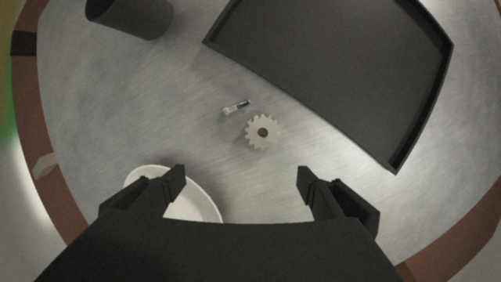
Input: I want to point straight at the bolt located at column 236, row 107. In my camera view, up or down?
Output: up
Input: Please state the horizontal and vertical adjustment that aligns the gripper's axis with the gear located at column 262, row 139. Give it in inches. Count left and up as positive.
Output: -1, 1
Input: Move the jaws to point at pixel column 186, row 59: how far each way in inches? Use signs: + is left and up.
Output: 3, 5
Input: sideways + vertical offset from gripper axis to the tray located at column 345, row 63
Give it in inches. Positive means left and up.
Output: -5, 5
Input: Relative to the gripper, is the mug located at column 132, row 16 on the left?
Output: Yes
Input: Where do I need to move, side to side and up and down, to be pointing at pixel column 120, row 107 in inches? Positive means left and up.
Output: 8, 3
Input: How distant is pixel column 174, row 31 from the gripper fingertips in inches?
Output: 8
